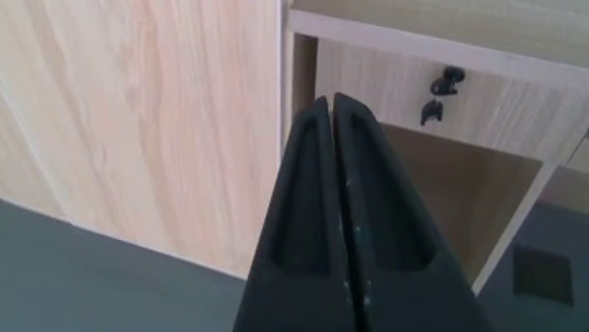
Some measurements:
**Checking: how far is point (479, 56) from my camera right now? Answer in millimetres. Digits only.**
492

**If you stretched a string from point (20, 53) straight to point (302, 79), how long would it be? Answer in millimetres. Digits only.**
361

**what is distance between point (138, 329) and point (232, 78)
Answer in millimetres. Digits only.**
551

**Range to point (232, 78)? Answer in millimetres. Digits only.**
599

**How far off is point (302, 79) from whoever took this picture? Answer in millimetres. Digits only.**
613

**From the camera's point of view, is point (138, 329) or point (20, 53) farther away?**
point (138, 329)

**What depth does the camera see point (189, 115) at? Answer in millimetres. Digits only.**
669

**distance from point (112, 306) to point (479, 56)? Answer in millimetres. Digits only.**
766

